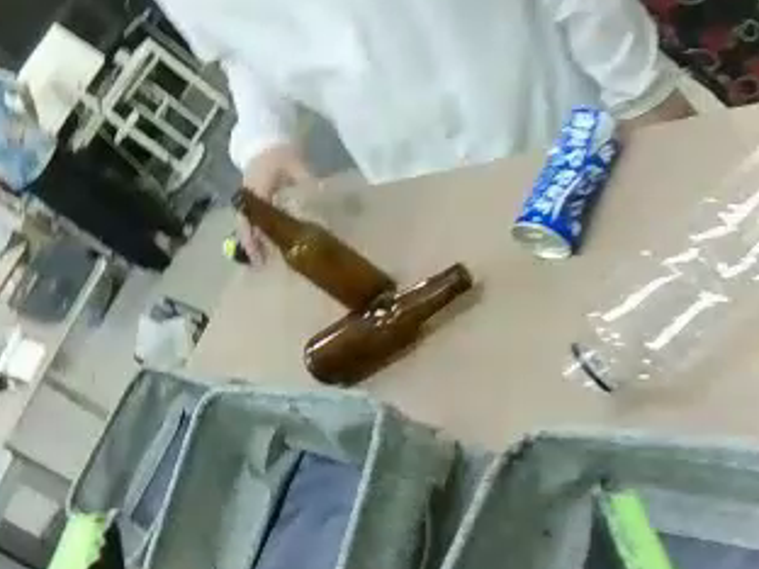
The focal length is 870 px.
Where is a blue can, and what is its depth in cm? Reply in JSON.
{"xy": [577, 168], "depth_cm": 70.1}
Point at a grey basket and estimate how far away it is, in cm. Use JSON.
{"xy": [293, 553], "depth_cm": 76.3}
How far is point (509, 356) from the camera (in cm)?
69.8
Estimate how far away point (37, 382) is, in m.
2.448
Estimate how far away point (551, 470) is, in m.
0.512
